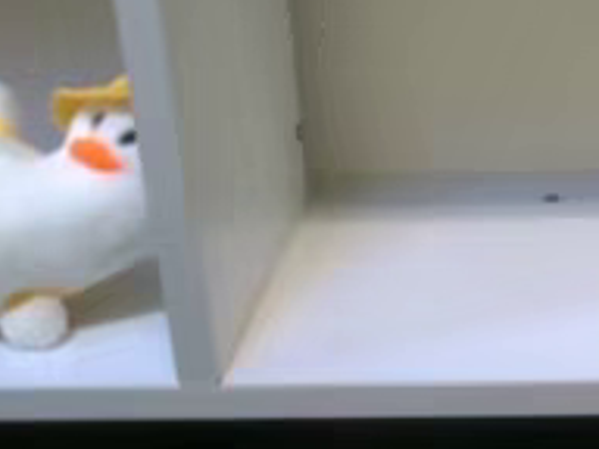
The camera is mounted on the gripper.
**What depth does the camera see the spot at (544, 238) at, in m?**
~0.406 meters.

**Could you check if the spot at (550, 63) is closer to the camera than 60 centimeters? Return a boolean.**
True

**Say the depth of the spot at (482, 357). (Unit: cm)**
~31.8 centimeters.

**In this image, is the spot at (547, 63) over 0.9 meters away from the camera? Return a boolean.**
False

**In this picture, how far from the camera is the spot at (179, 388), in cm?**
~31.8 centimeters.

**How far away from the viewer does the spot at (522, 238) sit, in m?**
~0.408 meters.

